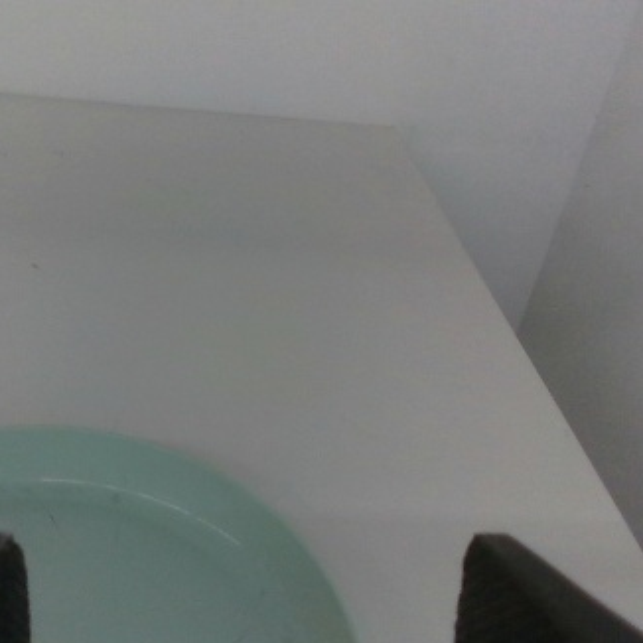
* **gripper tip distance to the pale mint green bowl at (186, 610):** 156 mm
